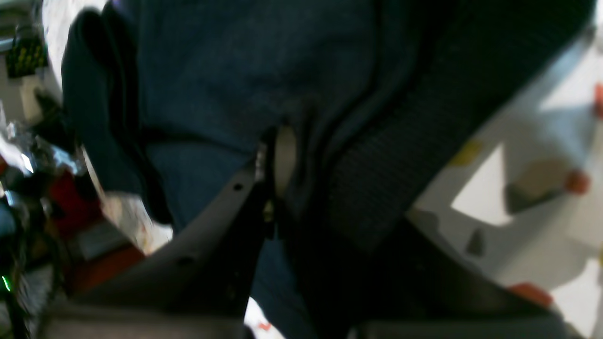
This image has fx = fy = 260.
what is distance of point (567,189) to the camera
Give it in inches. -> 2.3
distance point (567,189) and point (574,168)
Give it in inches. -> 0.2
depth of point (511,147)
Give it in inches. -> 2.5
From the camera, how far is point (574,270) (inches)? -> 2.4
